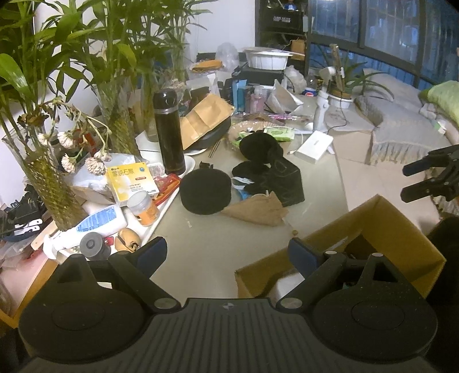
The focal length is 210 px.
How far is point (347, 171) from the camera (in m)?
1.33
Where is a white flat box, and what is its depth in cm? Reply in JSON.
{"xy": [314, 146], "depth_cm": 66.5}
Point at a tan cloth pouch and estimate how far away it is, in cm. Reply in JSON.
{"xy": [258, 211], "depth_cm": 46.5}
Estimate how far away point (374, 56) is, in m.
1.46
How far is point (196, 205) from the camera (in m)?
0.48
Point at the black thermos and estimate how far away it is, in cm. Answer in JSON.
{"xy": [168, 132], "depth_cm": 51.5}
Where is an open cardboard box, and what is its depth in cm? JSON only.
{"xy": [381, 229], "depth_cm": 27.8}
